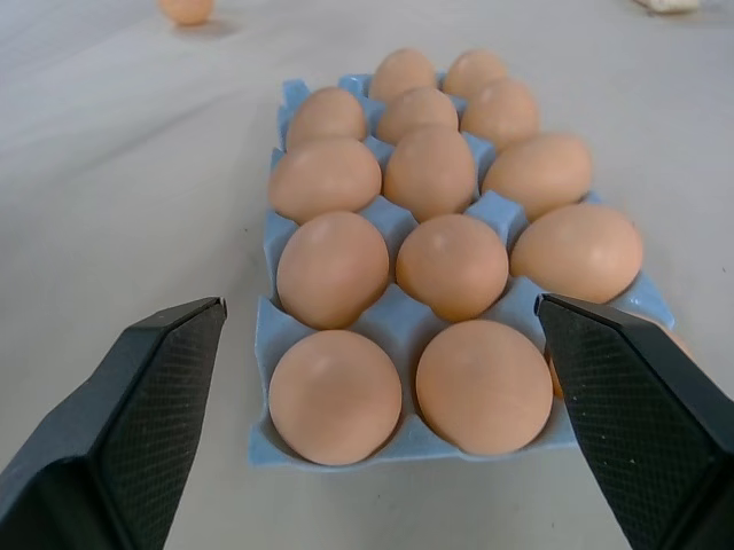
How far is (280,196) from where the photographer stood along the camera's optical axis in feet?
0.58

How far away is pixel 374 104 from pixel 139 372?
0.700 feet

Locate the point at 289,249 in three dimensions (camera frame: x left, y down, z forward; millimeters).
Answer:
(24, -9, 154)

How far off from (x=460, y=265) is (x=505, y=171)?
0.216ft

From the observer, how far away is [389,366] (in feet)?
0.41

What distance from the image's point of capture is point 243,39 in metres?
0.38

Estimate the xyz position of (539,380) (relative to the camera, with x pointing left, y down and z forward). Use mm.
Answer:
(-47, 28, 118)

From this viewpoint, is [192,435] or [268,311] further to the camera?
[268,311]

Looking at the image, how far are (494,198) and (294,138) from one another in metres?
0.10

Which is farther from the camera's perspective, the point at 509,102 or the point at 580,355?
the point at 509,102

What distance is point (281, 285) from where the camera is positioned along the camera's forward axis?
152mm

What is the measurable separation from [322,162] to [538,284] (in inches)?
3.61

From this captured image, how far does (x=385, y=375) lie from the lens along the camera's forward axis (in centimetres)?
12.0

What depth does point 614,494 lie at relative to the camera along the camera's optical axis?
73mm

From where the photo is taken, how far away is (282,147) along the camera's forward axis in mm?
230

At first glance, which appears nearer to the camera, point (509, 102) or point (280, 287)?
point (280, 287)

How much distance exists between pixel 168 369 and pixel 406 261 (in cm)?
9.7

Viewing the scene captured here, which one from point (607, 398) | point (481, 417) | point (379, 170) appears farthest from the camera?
point (379, 170)

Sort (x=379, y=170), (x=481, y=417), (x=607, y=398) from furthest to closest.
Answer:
(x=379, y=170) → (x=481, y=417) → (x=607, y=398)

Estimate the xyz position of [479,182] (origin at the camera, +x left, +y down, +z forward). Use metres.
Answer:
(-0.053, -0.041, 0.200)

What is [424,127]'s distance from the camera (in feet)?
0.64

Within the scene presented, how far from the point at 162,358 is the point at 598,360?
72 mm

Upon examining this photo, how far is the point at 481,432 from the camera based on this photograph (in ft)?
0.38
